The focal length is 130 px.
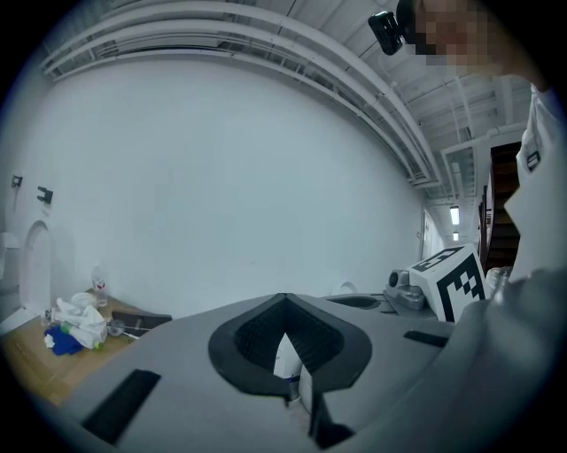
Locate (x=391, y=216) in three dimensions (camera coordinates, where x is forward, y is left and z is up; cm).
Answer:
(130.4, -123.2, 11.9)

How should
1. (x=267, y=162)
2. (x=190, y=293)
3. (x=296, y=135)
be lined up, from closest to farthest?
(x=190, y=293) < (x=267, y=162) < (x=296, y=135)

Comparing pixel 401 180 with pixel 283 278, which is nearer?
pixel 283 278

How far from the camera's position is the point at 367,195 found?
3.668ft

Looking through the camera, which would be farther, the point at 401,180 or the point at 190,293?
the point at 401,180

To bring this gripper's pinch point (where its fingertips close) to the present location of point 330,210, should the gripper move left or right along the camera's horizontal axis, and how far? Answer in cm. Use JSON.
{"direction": "right", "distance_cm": 32.5}

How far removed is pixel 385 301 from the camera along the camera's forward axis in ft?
0.411

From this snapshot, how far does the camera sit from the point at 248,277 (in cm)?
68.8

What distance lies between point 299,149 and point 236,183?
0.496 meters

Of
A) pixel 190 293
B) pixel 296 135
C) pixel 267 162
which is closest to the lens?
pixel 190 293

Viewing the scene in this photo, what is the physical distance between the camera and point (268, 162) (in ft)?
2.488

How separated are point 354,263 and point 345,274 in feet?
0.428

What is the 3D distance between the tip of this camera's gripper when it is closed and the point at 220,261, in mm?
637

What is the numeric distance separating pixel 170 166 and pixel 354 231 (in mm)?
1316

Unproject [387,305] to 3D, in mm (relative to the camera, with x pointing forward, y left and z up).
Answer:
(114, -115, -89)

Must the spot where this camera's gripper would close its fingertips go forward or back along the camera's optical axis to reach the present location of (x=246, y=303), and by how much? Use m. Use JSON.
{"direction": "back", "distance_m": 0.021}

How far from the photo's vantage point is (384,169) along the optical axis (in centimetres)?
131.7

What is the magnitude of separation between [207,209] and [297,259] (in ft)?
1.908

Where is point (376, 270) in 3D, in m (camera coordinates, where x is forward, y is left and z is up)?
(1.144, -0.912, -0.437)

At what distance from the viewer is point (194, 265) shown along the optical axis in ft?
1.919

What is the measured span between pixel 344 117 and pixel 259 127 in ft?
3.223

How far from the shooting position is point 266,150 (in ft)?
2.473

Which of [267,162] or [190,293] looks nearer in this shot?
[190,293]

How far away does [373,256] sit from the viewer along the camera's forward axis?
1124 mm

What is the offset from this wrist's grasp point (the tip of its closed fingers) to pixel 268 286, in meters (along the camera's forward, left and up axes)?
(0.620, 0.097, -0.292)

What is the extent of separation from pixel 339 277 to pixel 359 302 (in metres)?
0.902

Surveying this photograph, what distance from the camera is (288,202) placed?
31.39 inches
